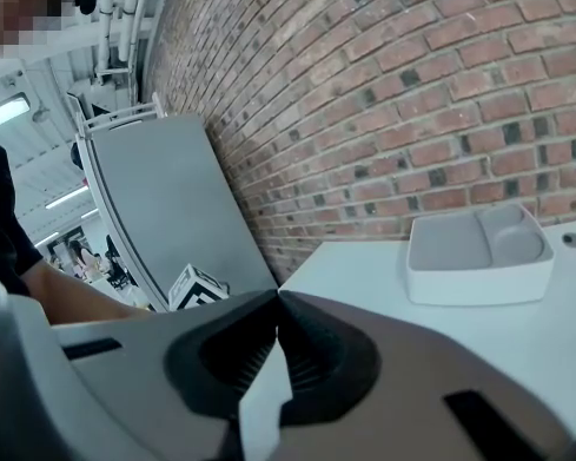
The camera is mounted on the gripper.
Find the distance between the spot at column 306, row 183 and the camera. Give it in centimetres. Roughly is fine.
60
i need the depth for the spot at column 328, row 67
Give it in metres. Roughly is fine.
0.34
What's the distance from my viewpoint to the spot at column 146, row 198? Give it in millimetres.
568
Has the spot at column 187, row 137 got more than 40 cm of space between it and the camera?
Yes
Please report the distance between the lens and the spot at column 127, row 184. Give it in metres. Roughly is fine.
0.51
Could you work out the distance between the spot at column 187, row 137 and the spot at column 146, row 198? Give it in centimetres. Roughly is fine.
33
